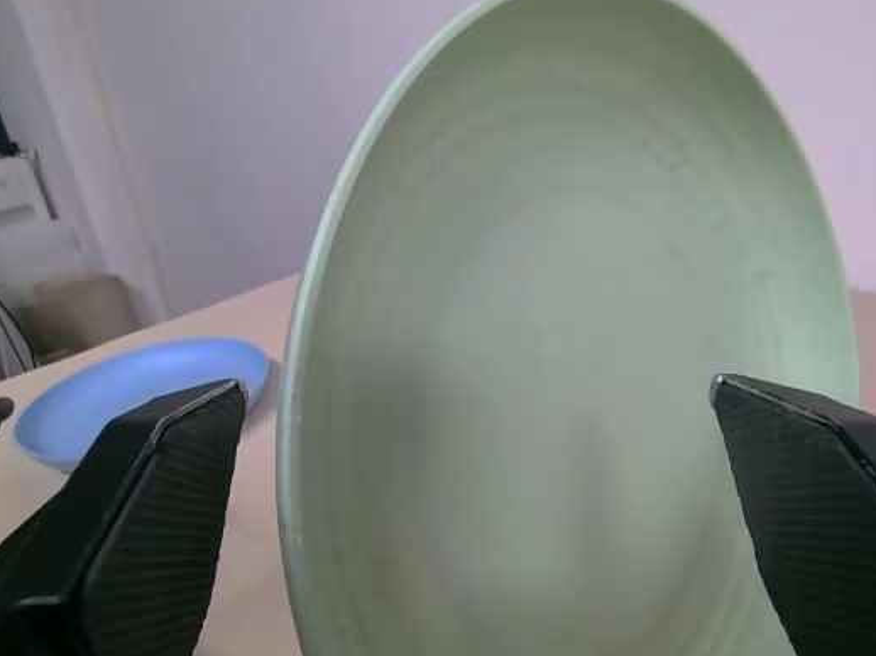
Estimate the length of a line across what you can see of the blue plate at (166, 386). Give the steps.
Physical size ~ 20.2 cm
Edge pixels: (17, 440), (262, 352)
Apparent size = sqrt((262 - 17)**2 + (440 - 352)**2) = 260 px
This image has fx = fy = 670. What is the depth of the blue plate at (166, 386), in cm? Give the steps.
Distance = focal length * physical size / apparent size = 670 * 20.2 / 260 = 52.1 cm
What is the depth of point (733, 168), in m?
0.17
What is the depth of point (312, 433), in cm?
9.4
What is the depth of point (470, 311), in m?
0.14
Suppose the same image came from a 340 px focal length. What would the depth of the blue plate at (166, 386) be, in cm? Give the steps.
Distance = focal length * physical size / apparent size = 340 * 20.2 / 260 = 26.4 cm
